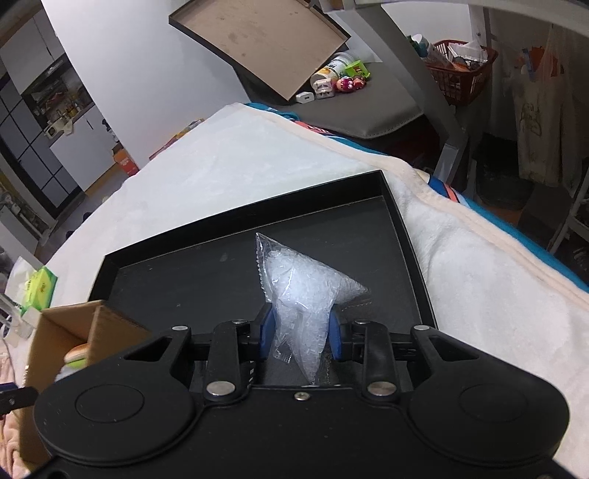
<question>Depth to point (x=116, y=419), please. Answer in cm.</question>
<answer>3.8 centimeters.</answer>
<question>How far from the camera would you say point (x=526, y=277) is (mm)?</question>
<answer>The depth is 173 millimeters.</answer>
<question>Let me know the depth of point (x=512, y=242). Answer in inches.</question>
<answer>The camera is 7.7 inches from point (x=512, y=242).</answer>
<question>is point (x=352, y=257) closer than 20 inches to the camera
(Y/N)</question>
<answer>Y</answer>
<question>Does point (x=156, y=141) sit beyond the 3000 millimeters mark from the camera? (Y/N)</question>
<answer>N</answer>
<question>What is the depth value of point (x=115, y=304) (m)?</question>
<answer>Maybe 0.325 meters.</answer>
